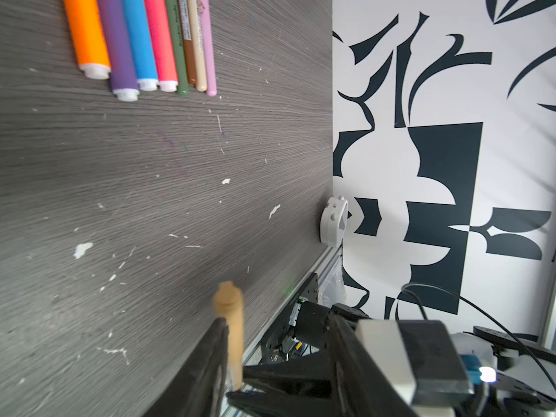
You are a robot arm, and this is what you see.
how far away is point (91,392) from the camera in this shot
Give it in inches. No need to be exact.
6 in
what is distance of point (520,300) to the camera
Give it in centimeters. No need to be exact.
51 cm
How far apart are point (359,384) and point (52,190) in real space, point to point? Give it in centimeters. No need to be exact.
18 cm
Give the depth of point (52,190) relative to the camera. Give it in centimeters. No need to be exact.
13 cm
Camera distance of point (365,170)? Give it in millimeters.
604 mm
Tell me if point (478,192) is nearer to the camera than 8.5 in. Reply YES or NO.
NO
